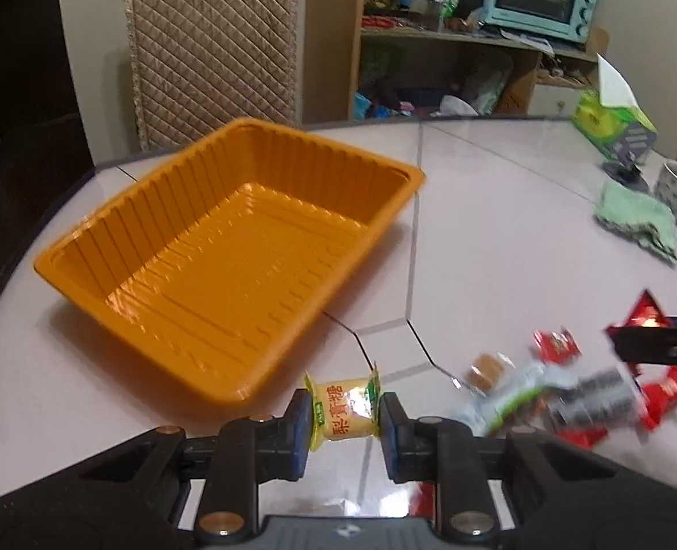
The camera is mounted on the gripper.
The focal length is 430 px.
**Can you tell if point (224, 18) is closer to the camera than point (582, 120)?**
No

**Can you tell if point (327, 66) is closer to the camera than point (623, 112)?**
No

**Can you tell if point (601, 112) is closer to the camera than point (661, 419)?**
No

